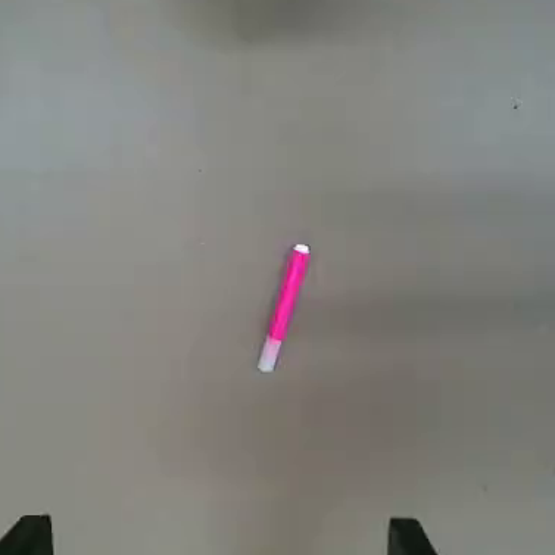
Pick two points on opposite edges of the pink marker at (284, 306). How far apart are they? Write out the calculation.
Real span ≈ 13.2 cm
Edge pixels: (266, 371), (303, 245)
Span in pixels = sqrt((303 - 266)^2 + (371 - 245)^2) = 131 px
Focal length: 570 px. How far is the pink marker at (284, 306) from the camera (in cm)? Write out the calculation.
Depth = focal length * real span / span in pixels = 570 * 13.2 / 131 = 57.4 cm
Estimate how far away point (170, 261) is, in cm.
55.5
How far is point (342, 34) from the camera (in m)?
0.50
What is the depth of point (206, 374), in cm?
59.1
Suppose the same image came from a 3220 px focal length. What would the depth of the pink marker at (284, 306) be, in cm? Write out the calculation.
Depth = focal length * real span / span in pixels = 3220 * 13.2 / 131 = 324.5 cm
